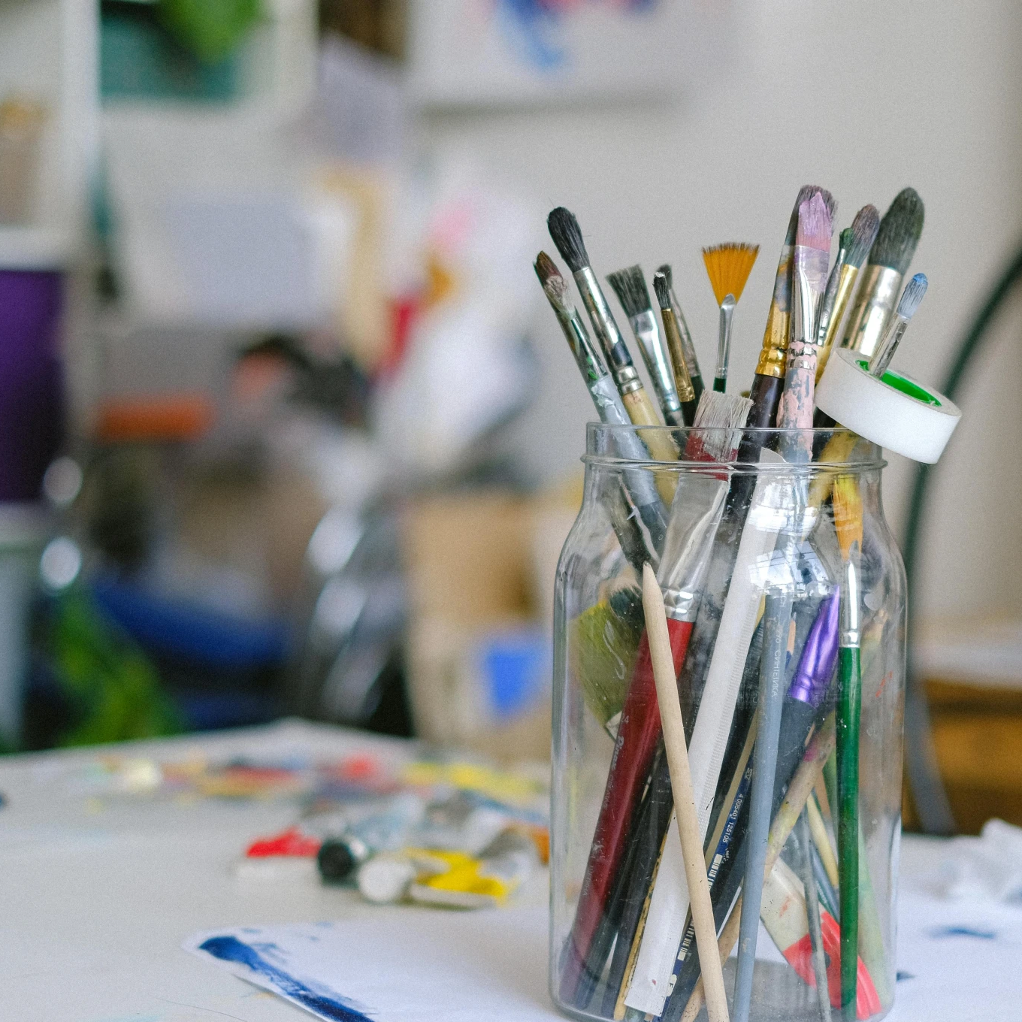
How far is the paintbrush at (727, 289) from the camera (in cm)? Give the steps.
Edges: (747, 243), (712, 389)
Physical size across the view ≈ 5.2 cm
Apparent size = √((747 − 712)² + (389 − 243)²) = 150 px
Focal length ≈ 3620 px
Depth = focal length × physical size / apparent size = 3620 × 5.2 / 150 = 125.5 cm
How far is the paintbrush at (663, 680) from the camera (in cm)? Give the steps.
Edges: (732, 395), (713, 1021)
Physical size across the view ≈ 21.9 cm
Apparent size = √((732 − 713)² + (1021 − 395)²) = 626 px
Depth = focal length × physical size / apparent size = 3620 × 21.9 / 626 = 126.6 cm
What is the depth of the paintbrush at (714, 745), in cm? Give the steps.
Edges: (778, 475), (642, 1012)
Physical size across the view ≈ 18.8 cm
Apparent size = √((778 − 642)² + (1012 − 475)²) = 554 px
Depth = focal length × physical size / apparent size = 3620 × 18.8 / 554 = 122.8 cm
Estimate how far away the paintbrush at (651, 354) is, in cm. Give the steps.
Edges: (622, 268), (684, 424)
Physical size across the view ≈ 5.9 cm
Apparent size = √((684 − 622)² + (424 − 268)²) = 168 px
Depth = focal length × physical size / apparent size = 3620 × 5.9 / 168 = 127.1 cm
